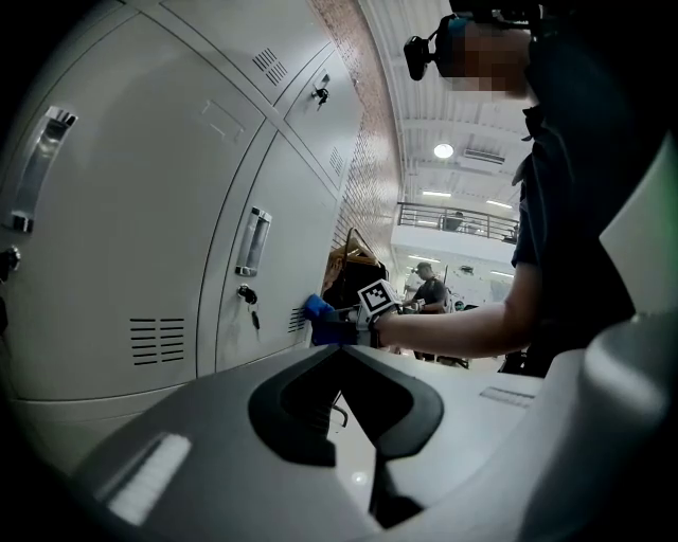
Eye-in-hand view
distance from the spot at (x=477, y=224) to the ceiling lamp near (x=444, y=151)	247.8 cm
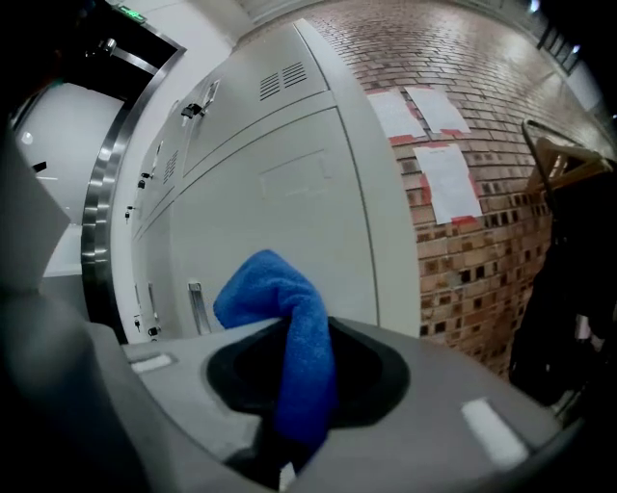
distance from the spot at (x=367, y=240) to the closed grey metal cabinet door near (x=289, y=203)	7.1 cm
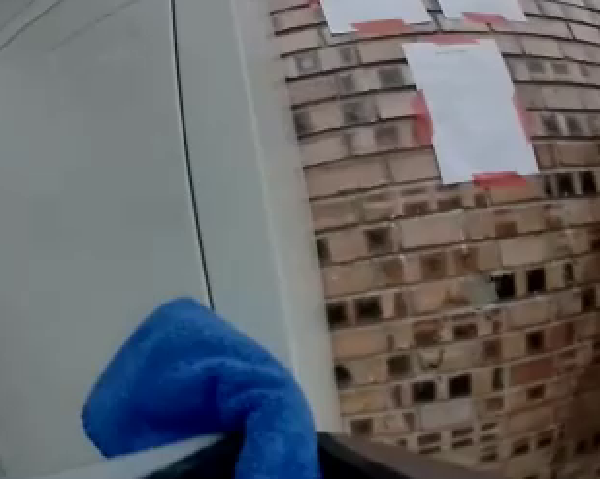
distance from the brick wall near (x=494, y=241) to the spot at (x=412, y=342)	24.7 cm
